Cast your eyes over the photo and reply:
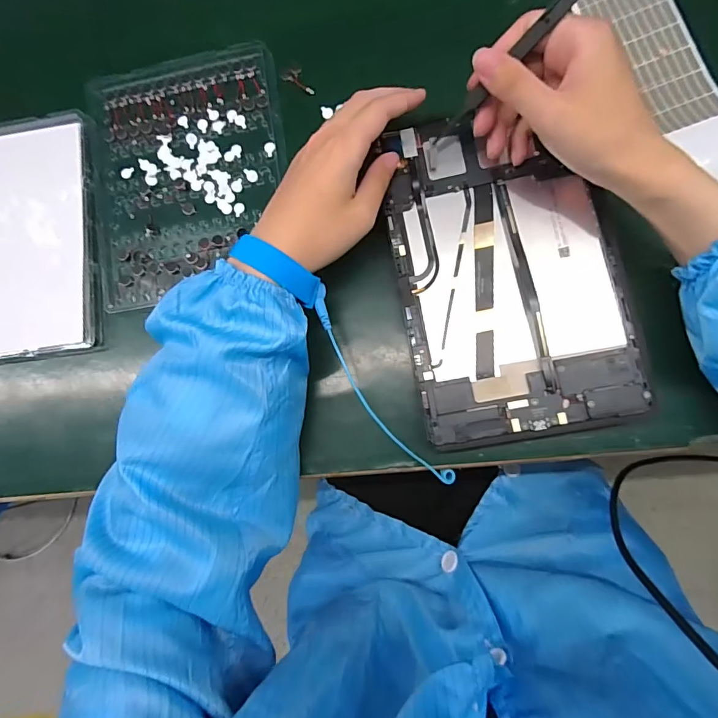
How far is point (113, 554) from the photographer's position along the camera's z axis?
0.902 feet

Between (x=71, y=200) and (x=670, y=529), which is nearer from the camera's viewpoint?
(x=71, y=200)

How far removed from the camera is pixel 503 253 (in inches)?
12.14

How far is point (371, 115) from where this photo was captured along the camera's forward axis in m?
0.277

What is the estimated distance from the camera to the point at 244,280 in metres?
0.272

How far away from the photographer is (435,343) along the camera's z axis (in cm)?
30.7

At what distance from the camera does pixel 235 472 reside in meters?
0.285

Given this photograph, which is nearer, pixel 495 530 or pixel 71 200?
pixel 71 200

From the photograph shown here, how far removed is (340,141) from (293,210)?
0.052 metres

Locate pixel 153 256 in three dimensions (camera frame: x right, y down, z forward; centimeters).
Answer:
(-17.6, -8.8, 36.7)

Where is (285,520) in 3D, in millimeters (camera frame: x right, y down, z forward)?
(-56, 123, 325)

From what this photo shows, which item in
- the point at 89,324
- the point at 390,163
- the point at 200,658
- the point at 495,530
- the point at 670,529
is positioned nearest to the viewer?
the point at 200,658

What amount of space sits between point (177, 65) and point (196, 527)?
0.394 meters

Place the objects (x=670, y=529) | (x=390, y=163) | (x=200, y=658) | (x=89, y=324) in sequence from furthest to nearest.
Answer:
(x=670, y=529), (x=89, y=324), (x=390, y=163), (x=200, y=658)

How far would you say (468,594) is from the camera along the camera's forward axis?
35.5cm

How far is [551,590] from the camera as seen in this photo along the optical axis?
1.025 ft

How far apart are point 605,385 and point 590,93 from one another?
0.179m

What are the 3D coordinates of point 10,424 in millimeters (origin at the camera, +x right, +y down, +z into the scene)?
(-303, 57, 371)

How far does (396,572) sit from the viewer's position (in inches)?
17.41

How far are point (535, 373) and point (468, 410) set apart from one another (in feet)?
0.172

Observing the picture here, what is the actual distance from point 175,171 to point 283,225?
16.4 centimetres

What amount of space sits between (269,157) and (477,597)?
1.321ft

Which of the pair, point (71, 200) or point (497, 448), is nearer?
point (497, 448)
